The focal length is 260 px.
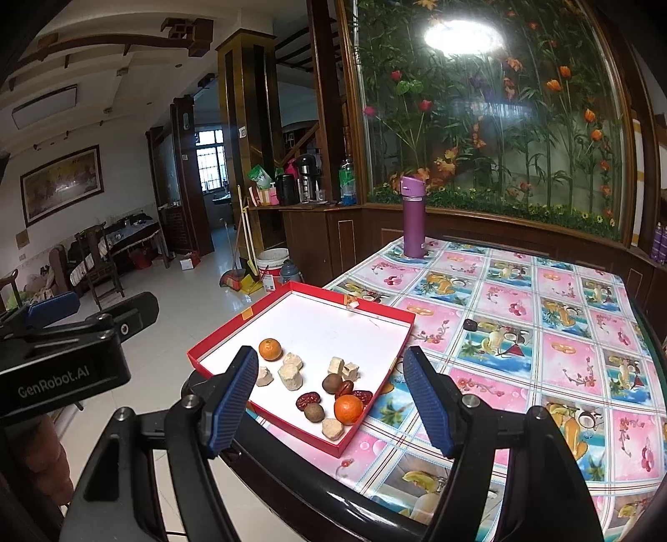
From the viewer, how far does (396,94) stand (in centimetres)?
122.8

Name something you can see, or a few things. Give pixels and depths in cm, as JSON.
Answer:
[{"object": "red tray", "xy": [325, 325], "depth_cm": 42.7}, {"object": "purple bottle", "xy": [412, 217], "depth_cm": 64.7}, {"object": "table", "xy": [542, 333], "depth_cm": 33.2}]

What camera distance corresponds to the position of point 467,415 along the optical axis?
0.222ft

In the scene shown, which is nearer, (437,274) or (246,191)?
(437,274)

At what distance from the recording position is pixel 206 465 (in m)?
0.052

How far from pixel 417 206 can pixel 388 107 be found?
112.5cm

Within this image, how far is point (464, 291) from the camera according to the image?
0.497 metres

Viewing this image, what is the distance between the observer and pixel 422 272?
597 mm

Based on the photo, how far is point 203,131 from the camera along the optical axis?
174.27 inches

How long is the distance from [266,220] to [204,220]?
1.782 metres

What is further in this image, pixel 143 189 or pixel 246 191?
pixel 143 189

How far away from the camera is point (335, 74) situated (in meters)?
1.429

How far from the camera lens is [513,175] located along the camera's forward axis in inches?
42.04

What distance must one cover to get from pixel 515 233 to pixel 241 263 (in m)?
2.342

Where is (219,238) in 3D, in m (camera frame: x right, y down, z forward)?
(-1.873, -0.733, 4.030)

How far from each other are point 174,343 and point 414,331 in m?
1.784

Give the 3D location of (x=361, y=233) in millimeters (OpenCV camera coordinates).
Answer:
(209, -331, 1721)

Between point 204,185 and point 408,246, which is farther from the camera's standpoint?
point 204,185
